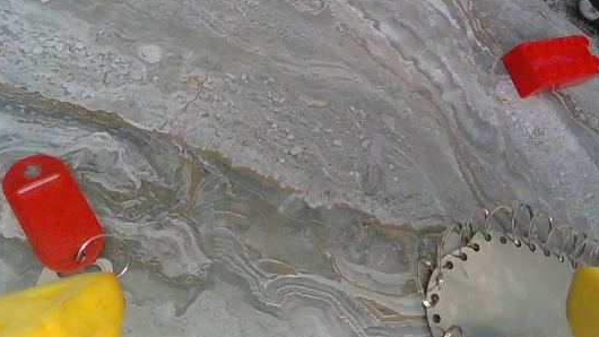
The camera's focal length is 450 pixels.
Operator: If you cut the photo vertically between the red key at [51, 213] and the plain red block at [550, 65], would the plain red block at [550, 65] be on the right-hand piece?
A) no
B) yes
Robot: B) yes
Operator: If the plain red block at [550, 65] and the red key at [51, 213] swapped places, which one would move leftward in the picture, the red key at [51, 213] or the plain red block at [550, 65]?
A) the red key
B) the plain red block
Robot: B) the plain red block
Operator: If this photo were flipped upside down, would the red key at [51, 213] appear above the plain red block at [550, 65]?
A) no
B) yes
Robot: B) yes
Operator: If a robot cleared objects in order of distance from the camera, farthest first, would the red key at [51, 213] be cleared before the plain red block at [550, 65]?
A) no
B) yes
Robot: A) no
